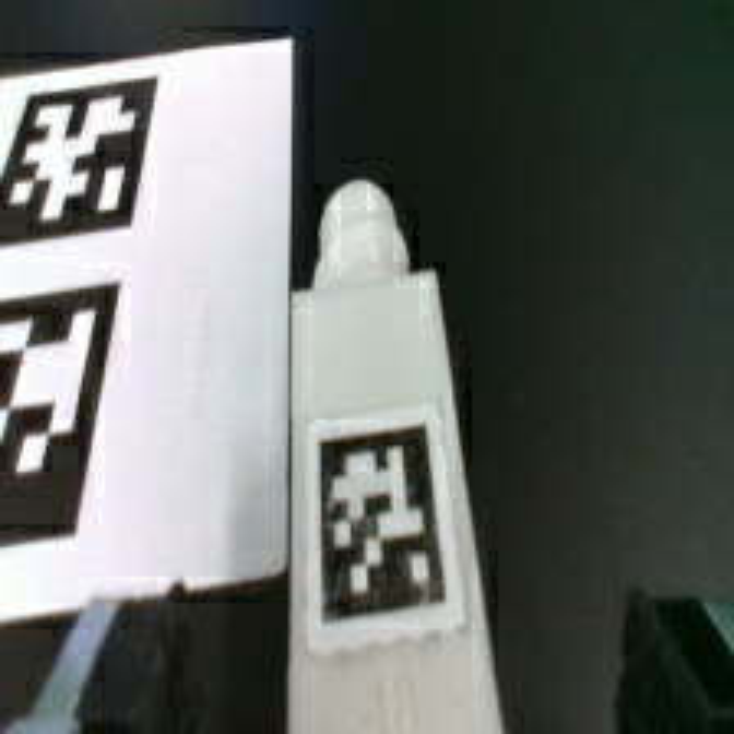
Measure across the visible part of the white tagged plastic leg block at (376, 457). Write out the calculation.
Physical span: about 3.0 cm
Endpoints: (293, 457), (460, 457)
Span in pixels = 460 - 293 = 167 px
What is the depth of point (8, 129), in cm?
18.5
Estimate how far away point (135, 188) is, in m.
0.171
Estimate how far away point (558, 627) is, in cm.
11.1
